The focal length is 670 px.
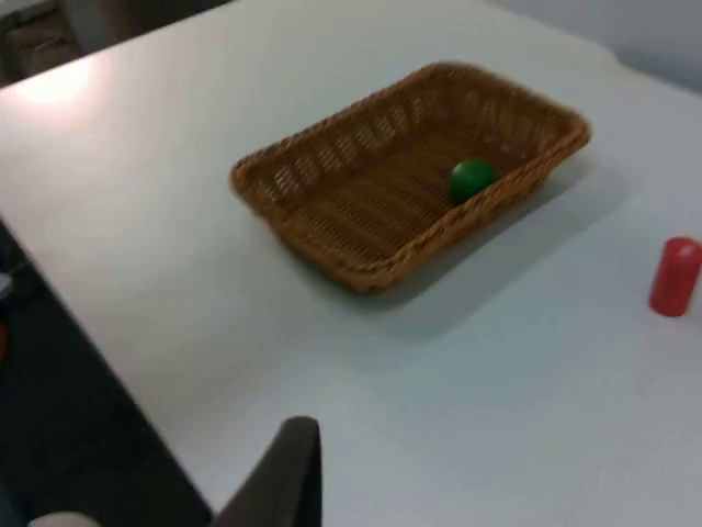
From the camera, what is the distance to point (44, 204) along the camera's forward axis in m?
0.67

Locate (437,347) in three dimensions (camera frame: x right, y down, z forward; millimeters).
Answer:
(67, 50, 511)

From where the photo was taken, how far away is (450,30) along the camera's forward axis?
903mm

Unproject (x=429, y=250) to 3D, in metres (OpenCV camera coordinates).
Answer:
(0.062, -0.025, 0.520)

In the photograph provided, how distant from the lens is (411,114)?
2.273ft

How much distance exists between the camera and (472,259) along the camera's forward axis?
0.58 meters

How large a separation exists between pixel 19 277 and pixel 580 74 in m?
1.48

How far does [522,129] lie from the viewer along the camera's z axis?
25.78 inches

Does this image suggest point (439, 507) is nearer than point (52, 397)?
Yes

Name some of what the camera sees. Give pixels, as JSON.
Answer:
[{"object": "basket", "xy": [330, 235]}]

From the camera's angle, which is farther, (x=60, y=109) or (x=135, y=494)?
(x=135, y=494)

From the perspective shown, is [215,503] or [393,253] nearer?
[215,503]

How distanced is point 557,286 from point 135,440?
105.7 cm

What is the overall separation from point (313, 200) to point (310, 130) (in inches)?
2.56

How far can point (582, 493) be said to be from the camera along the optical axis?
0.42 metres

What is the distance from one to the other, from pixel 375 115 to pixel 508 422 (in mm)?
340

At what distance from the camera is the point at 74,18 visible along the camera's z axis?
53.85 inches

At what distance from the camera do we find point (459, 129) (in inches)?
27.82
